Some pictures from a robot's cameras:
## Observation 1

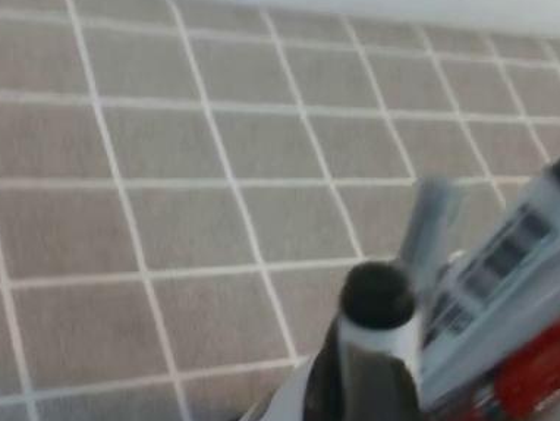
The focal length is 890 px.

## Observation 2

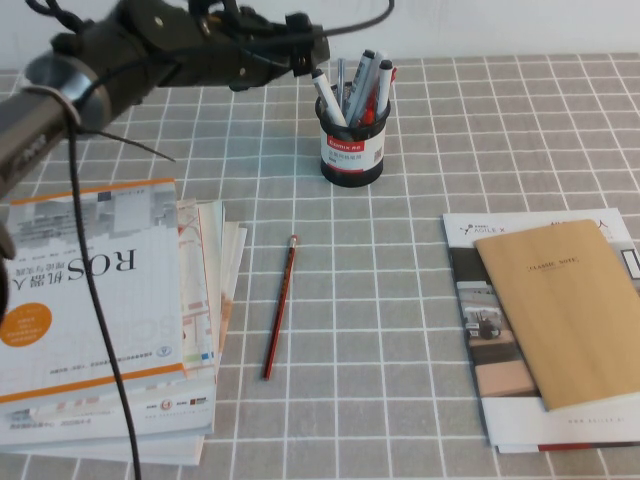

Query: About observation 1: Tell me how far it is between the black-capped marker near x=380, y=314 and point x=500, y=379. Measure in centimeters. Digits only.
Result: 7.1
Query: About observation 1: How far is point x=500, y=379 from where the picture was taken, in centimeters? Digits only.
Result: 23.2
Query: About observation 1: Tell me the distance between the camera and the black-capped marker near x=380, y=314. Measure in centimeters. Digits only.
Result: 17.7
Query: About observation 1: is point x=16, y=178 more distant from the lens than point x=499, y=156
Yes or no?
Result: No
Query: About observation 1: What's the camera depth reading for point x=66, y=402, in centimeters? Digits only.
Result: 27.3
